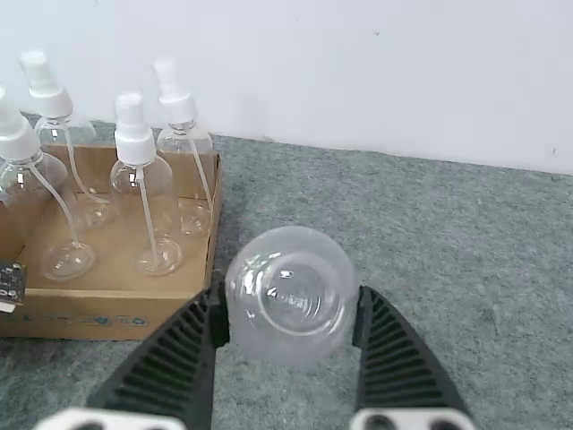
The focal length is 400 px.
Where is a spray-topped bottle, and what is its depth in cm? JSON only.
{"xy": [60, 127], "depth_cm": 29.1}
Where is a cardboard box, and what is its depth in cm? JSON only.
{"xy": [114, 302], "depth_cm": 24.5}
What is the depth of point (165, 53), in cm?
41.9
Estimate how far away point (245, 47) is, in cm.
40.9
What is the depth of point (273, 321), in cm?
12.6
